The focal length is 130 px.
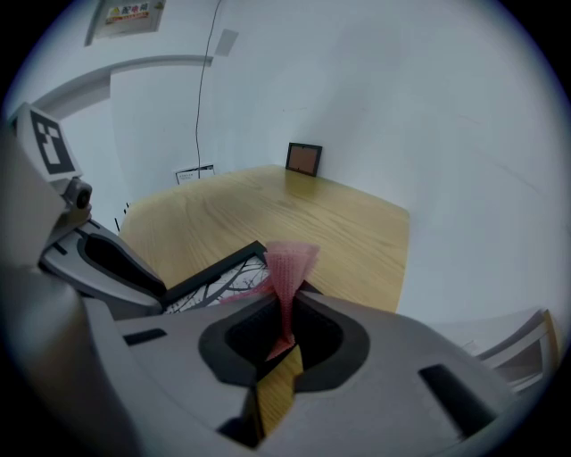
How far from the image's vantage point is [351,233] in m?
0.218

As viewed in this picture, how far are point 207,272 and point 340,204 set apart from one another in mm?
294

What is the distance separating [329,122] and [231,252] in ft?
1.557

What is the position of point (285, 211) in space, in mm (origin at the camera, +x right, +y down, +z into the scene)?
(-1, -28, 261)

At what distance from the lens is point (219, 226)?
0.214m

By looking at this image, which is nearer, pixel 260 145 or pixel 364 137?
pixel 364 137

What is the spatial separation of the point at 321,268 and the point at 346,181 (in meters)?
0.366

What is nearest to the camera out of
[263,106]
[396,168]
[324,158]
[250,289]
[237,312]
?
[237,312]

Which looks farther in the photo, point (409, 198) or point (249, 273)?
point (409, 198)

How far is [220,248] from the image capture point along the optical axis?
0.175 meters

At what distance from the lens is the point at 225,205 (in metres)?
0.271

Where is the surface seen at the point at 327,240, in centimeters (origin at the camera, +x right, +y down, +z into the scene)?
(6.4, 2.2, 20.1)

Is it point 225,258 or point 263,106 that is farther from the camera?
point 263,106

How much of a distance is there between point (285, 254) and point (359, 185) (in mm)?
403

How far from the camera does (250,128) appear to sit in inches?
24.53

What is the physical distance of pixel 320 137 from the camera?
1.354 feet

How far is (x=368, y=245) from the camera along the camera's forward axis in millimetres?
194

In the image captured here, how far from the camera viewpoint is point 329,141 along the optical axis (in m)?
0.398

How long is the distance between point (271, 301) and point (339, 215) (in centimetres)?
22.5

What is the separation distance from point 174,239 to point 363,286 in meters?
0.279

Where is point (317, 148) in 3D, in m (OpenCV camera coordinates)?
(0.109, -0.274, 0.431)

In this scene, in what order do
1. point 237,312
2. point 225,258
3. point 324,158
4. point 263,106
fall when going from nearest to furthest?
1. point 237,312
2. point 225,258
3. point 324,158
4. point 263,106

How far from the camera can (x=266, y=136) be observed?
575 mm
